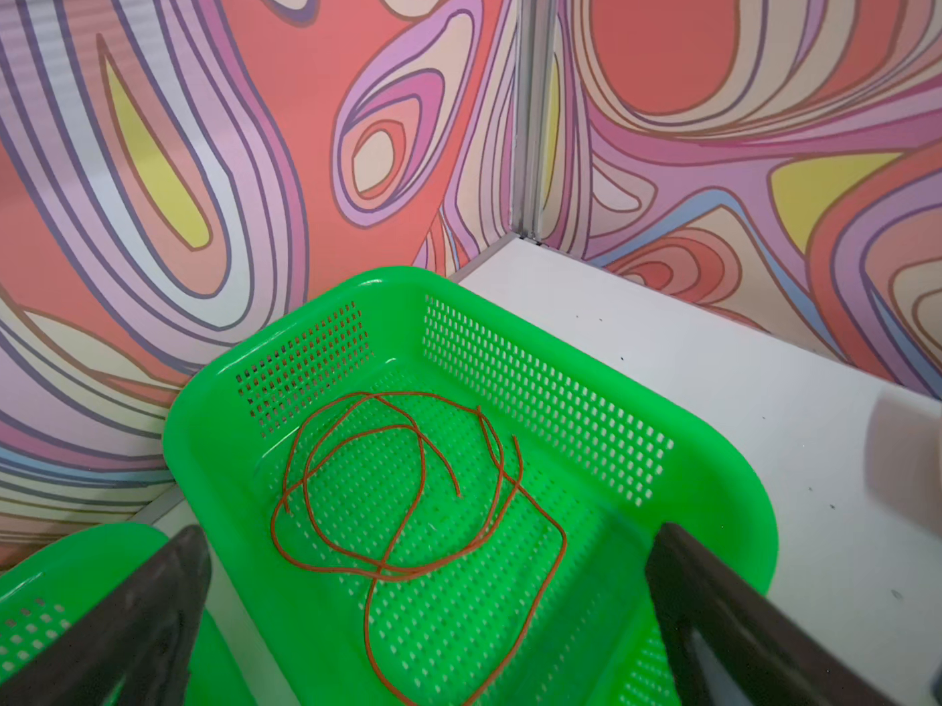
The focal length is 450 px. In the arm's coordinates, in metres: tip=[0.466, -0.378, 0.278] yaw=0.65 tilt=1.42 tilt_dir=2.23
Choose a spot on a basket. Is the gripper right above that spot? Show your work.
Basket: at (633, 467)
Going straight down, the gripper lands: below the image
Offset right in the image: about 0.143 m
Offset up in the image: about 0.156 m
Image right, in the arm's axes = (cos(yaw), sin(yaw)) = (cos(0.65), sin(0.65)) = (0.796, 0.605)
Image up, in the arm's axes = (-sin(yaw), cos(yaw)) = (-0.605, 0.796)
Move = offset right * image right + offset up * image up = 0.143 * (0.796, 0.605) + 0.156 * (-0.605, 0.796) = (0.019, 0.211) m
New position = tip + move = (0.466, -0.378) + (0.019, 0.211) = (0.485, -0.167) m
Length of the move = sqrt(0.019^2 + 0.211^2) = 0.212 m
Lined up (within 0.02 m)? 0.212 >= 0.02, so no
